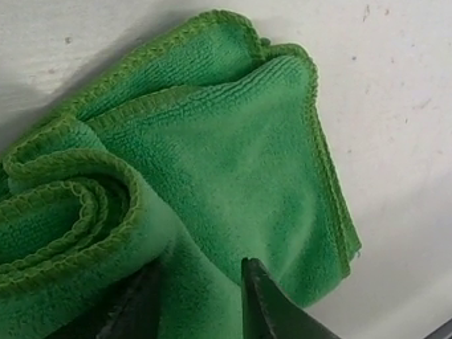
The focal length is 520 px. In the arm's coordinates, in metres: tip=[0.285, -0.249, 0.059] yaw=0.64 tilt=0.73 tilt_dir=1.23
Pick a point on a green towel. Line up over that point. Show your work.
Green towel: pixel (187, 160)
Going straight down, the gripper lands at: (190, 254)
Error right in the picture ≈ 0.015 m
Error up in the picture ≈ 0.017 m
Picture right, in the arm's axes = (cos(yaw), sin(yaw)) = (cos(0.64), sin(0.64)) = (0.802, 0.597)
Picture up, in the arm's axes = (-sin(yaw), cos(yaw)) = (-0.597, 0.802)
Move = error right × picture right + error up × picture up = 0.015 × (0.802, 0.597) + 0.017 × (-0.597, 0.802) = (0.002, 0.023) m
Target = tip + move = (0.285, -0.249) + (0.002, 0.023) = (0.287, -0.226) m
Length of the move = √(0.002² + 0.023²) = 0.023 m
Already lined up (within 0.02 m)? 0.023 ≥ 0.02, so no
